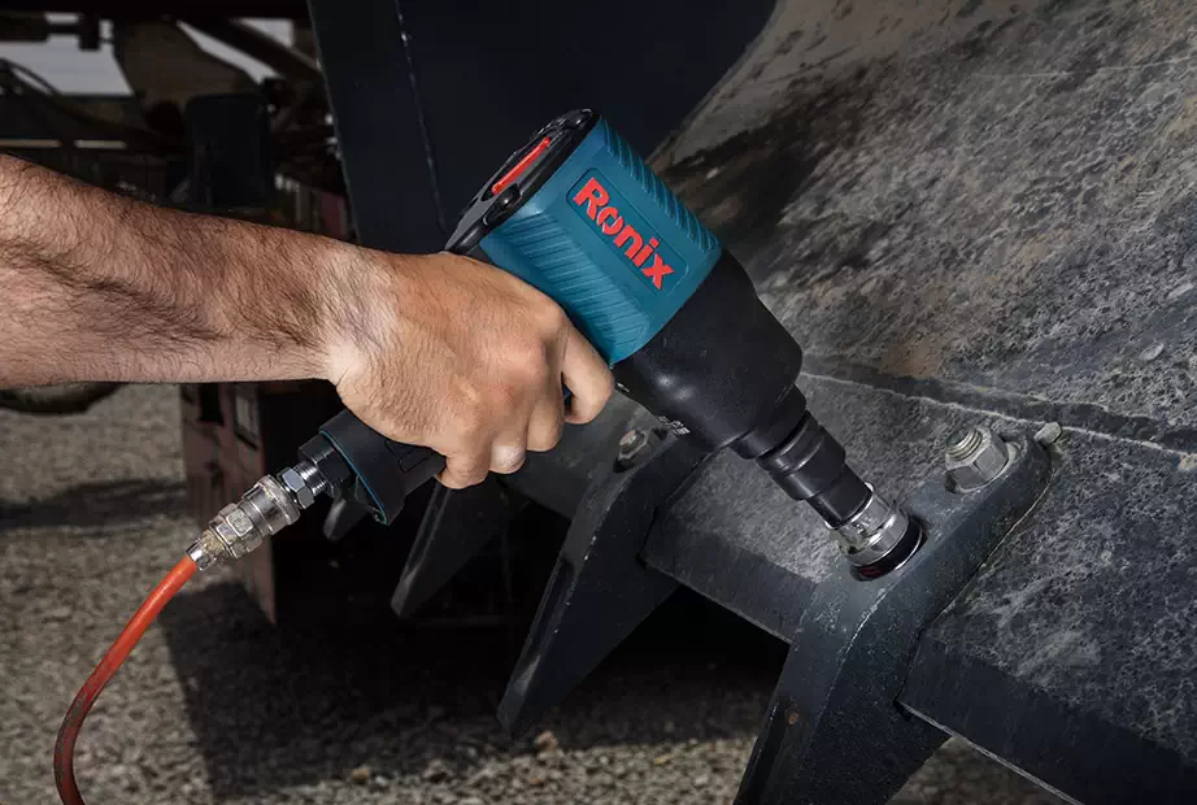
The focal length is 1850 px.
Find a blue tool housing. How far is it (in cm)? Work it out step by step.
Pixel: (606, 246)
Edges: (544, 183), (674, 313)
Size in pixels = sqrt((674 - 544)^2 + (313 - 183)^2) = 184 px
True size ≈ 8.2 cm
Distance from the camera = focal length * true size / size in pixels = 1850 * 8.2 / 184 = 82.4 cm
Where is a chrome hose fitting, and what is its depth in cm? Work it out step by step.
Pixel: (246, 523)
Edges: (192, 558), (305, 487)
Size in pixels = sqrt((305 - 192)^2 + (558 - 487)^2) = 133 px
True size ≈ 6.2 cm
Distance from the camera = focal length * true size / size in pixels = 1850 * 6.2 / 133 = 86.2 cm
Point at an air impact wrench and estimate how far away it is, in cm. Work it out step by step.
Pixel: (632, 322)
Edges: (201, 535), (793, 343)
Size in pixels = sqrt((793 - 201)^2 + (535 - 343)^2) = 622 px
True size ≈ 28.2 cm
Distance from the camera = focal length * true size / size in pixels = 1850 * 28.2 / 622 = 83.9 cm
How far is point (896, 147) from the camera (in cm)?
101.5
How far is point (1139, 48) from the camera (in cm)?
90.0
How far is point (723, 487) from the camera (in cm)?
94.1
